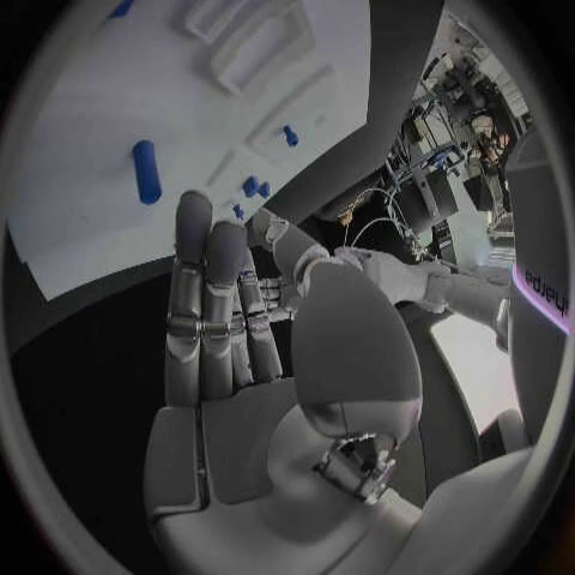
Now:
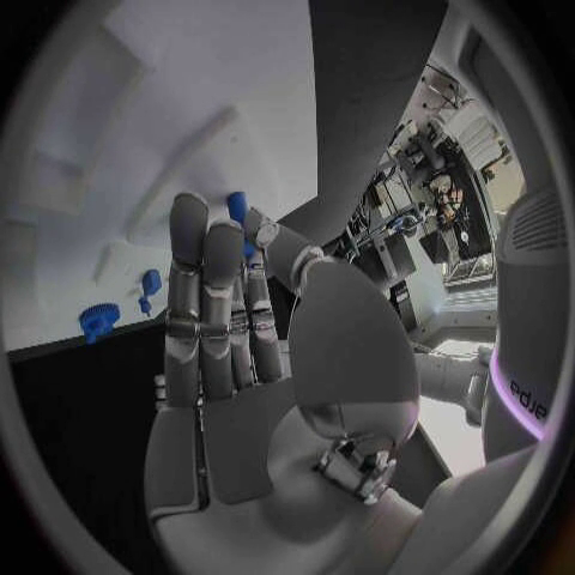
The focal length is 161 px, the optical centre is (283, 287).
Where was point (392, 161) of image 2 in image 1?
[429, 95]
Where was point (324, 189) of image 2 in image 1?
[371, 118]
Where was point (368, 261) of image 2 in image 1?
[408, 199]
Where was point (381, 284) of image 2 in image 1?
[422, 223]
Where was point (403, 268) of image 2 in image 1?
[445, 208]
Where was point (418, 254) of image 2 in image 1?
[461, 195]
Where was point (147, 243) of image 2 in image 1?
[258, 151]
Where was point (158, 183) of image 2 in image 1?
[283, 105]
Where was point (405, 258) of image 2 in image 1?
[447, 197]
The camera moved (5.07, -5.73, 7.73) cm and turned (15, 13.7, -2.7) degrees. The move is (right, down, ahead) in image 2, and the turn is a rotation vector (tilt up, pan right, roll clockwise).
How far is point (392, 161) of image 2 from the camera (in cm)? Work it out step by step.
Match in image 1: (429, 95)
Lens distortion: too large to triangulate
Depth ~ 92.3 cm
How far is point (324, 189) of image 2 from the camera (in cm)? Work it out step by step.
Match in image 1: (371, 118)
Lens distortion: too large to triangulate
Depth ~ 21.7 cm
